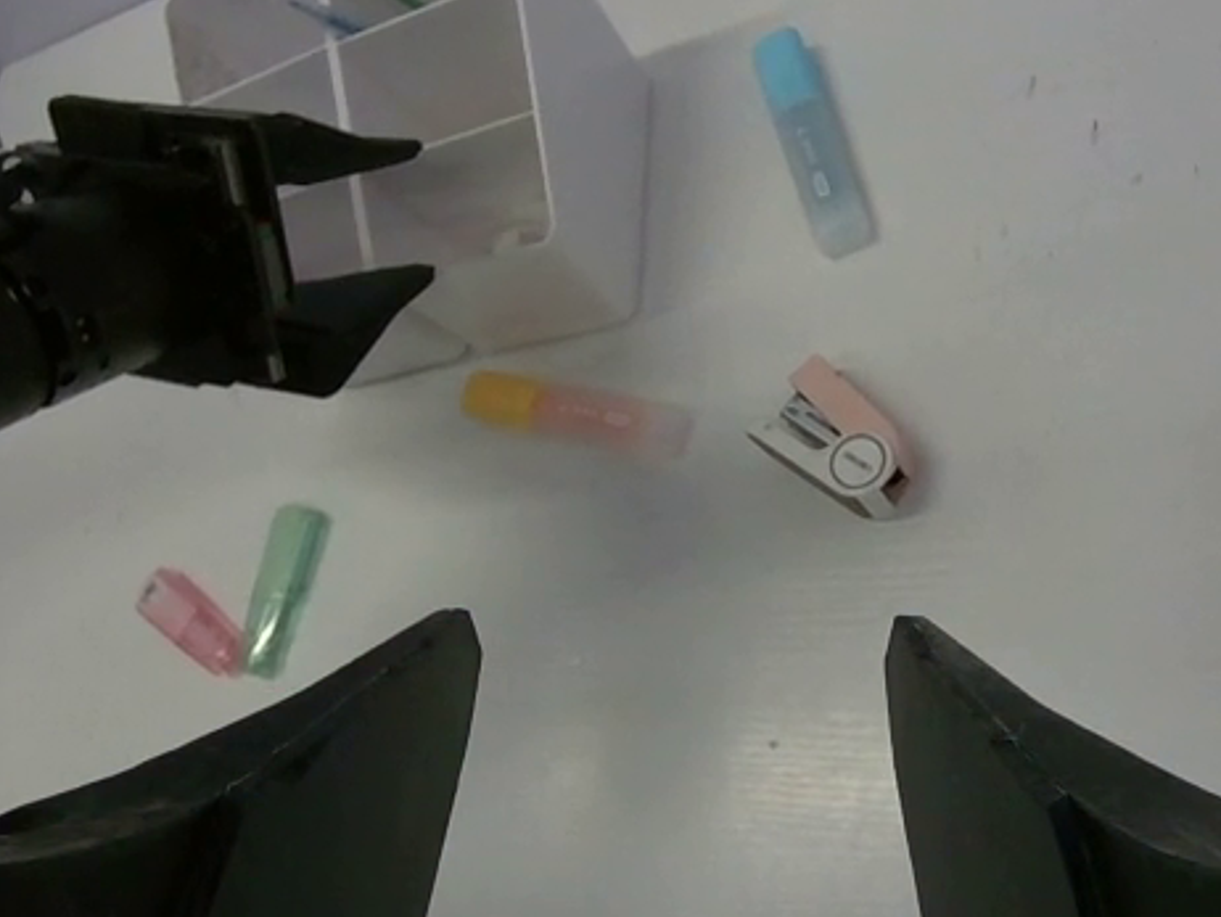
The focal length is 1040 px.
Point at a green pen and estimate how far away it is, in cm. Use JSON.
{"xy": [297, 545], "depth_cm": 50.4}
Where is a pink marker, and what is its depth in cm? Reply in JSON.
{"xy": [178, 609], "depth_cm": 52.6}
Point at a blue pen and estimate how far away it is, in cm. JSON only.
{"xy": [788, 70], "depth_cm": 45.7}
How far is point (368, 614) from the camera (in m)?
0.484
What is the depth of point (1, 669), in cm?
59.1
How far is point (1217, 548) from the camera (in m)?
0.338
